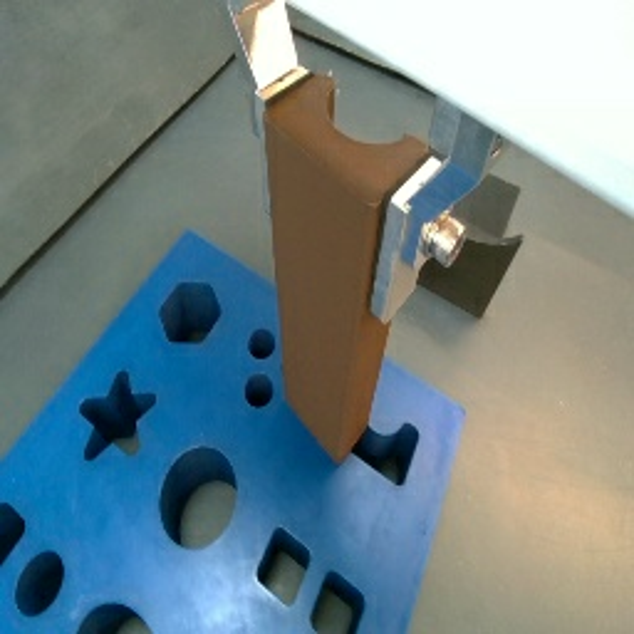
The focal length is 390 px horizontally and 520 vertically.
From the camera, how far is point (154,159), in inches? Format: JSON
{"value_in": 16.1}

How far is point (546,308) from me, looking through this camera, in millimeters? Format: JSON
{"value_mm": 347}

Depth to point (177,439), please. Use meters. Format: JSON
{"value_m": 0.227}

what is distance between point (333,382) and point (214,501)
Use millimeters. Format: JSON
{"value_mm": 130}

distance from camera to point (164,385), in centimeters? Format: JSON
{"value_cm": 24.2}

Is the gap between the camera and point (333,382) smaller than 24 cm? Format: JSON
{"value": true}

